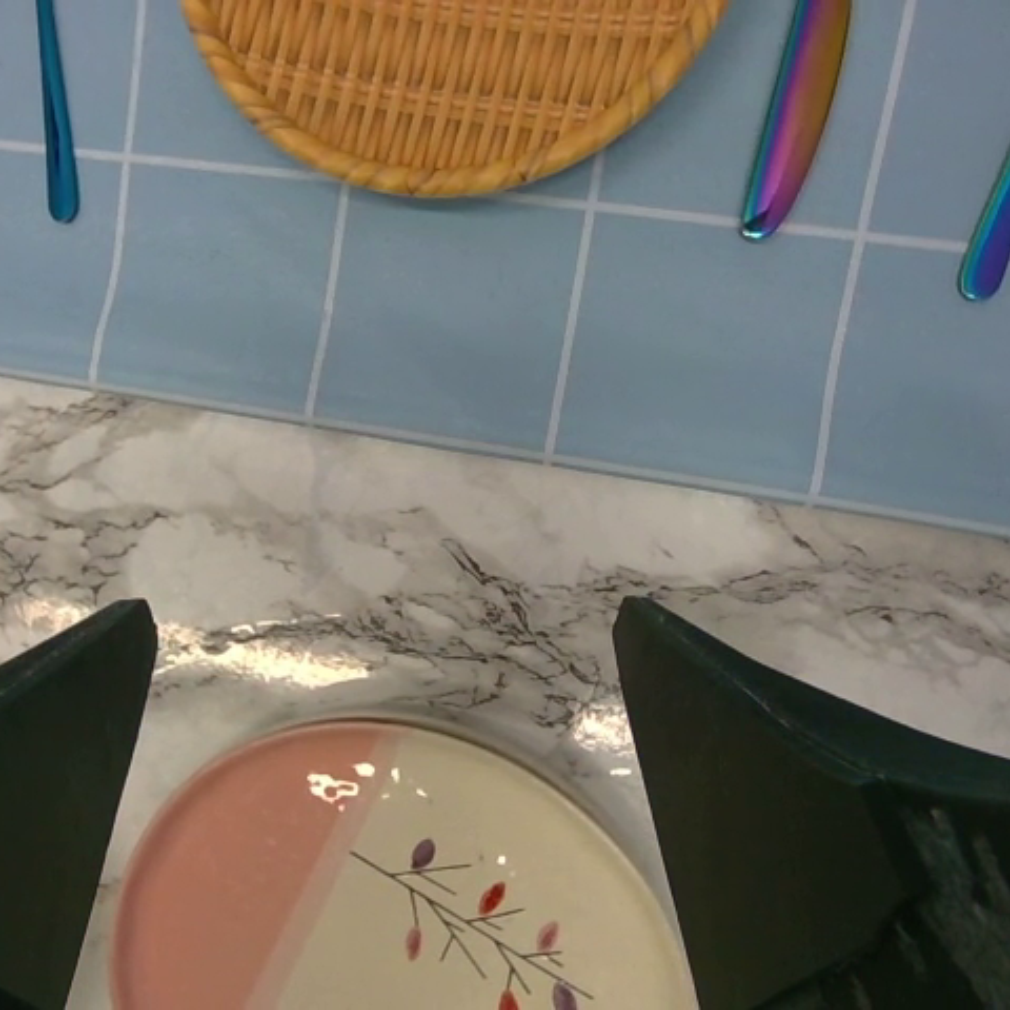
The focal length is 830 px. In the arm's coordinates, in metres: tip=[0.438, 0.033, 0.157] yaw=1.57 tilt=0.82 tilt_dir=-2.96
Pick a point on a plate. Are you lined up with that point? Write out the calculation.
Plate: pixel (350, 863)
Spot straight below the gripper: (475, 537)
Error right in the picture: about -0.043 m
Error up in the picture: about -0.114 m
Picture right, in the arm's axes = (cos(yaw), sin(yaw)) = (cos(1.57), sin(1.57)) = (0.001, 1.000)
Picture up, in the arm's axes = (-sin(yaw), cos(yaw)) = (-1.000, 0.001)
Move = error right * picture right + error up * picture up = -0.043 * (0.001, 1.000) + (-0.114) * (-1.000, 0.001) = (0.114, -0.043) m
Goal = tip + move = (0.438, 0.033) + (0.114, -0.043) = (0.552, -0.010) m
Length of the move = sqrt(0.114^2 + (-0.043)^2) = 0.122 m
Lined up (within 0.02 m)? 0.122 >= 0.02, so no
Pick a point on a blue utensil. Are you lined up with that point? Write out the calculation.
Blue utensil: pixel (59, 156)
Spot straight below the gripper: (475, 537)
Error right in the picture: about -0.149 m
Error up in the picture: about 0.139 m
Picture right, in the arm's axes = (cos(yaw), sin(yaw)) = (cos(1.57), sin(1.57)) = (0.001, 1.000)
Picture up, in the arm's axes = (-sin(yaw), cos(yaw)) = (-1.000, 0.001)
Move = error right * picture right + error up * picture up = -0.149 * (0.001, 1.000) + 0.139 * (-1.000, 0.001) = (-0.139, -0.149) m
Goal = tip + move = (0.438, 0.033) + (-0.139, -0.149) = (0.299, -0.116) m
Length of the move = sqrt((-0.139)^2 + (-0.149)^2) = 0.204 m
Lined up (within 0.02 m)? 0.204 >= 0.02, so no
